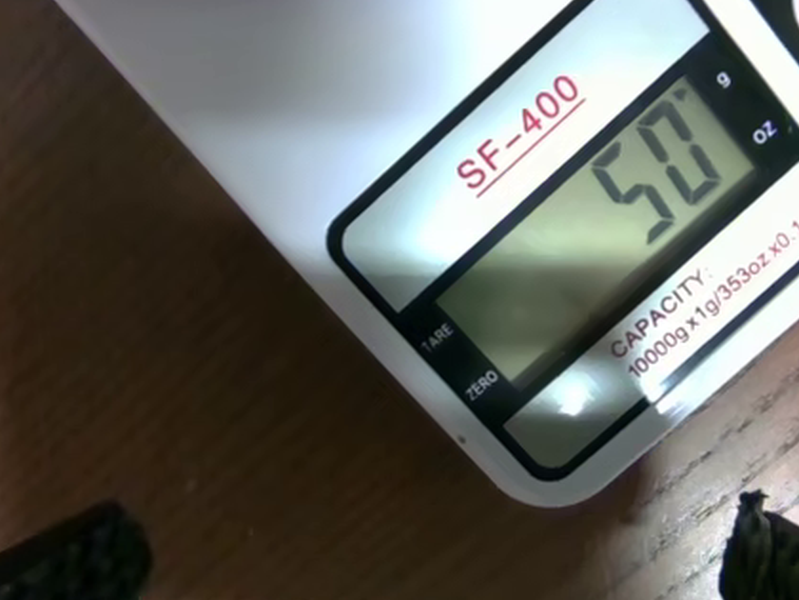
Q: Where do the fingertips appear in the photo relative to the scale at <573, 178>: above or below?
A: Below.
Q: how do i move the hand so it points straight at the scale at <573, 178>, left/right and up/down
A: Right by 2.2 centimeters, up by 5.1 centimeters.
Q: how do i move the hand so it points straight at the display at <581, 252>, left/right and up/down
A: Right by 2.3 centimeters, up by 4.0 centimeters.
